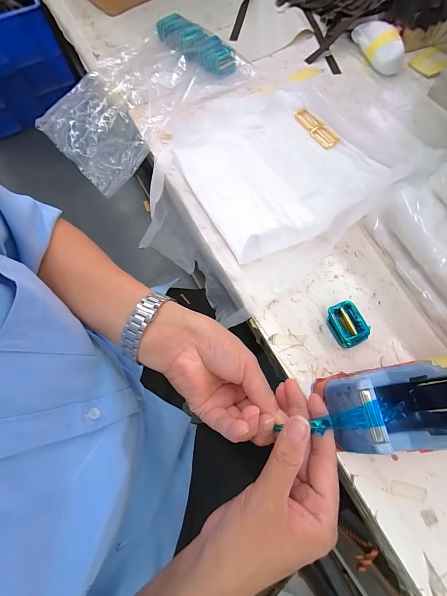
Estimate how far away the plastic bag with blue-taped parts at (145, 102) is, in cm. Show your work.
Endpoints: (82, 174), (232, 48)
Actual size ≈ 34.9 cm
Size in pixels = sqrt((232 - 82)^2 + (174 - 48)^2) = 196 px
Focal length ≈ 280 px
Depth = focal length * actual size / size in pixels = 280 * 34.9 / 196 = 49.9 cm
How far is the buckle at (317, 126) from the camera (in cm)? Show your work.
Endpoints: (297, 111), (335, 146)
Actual size ≈ 8.5 cm
Size in pixels = sqrt((335 - 297)^2 + (146 - 111)^2) = 52 px
Depth = focal length * actual size / size in pixels = 280 * 8.5 / 52 = 45.8 cm
